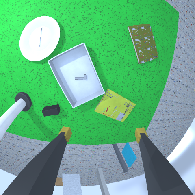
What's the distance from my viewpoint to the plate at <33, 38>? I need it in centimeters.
27.2 cm
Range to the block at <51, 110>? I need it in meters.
0.364 m
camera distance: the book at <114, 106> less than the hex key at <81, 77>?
no
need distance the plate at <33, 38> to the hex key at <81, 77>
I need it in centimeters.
26.3 cm
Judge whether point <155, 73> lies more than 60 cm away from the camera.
no
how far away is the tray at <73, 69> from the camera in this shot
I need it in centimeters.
35.2 cm
